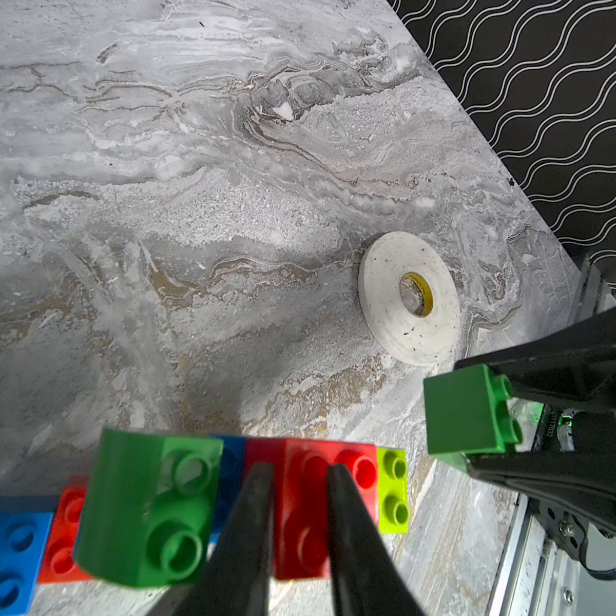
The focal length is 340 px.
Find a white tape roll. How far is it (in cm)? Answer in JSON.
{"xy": [419, 339], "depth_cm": 30.8}
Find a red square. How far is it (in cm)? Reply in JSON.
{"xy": [59, 570], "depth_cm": 13.7}
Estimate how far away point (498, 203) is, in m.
0.46
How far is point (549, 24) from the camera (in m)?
0.43
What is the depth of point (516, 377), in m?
0.16
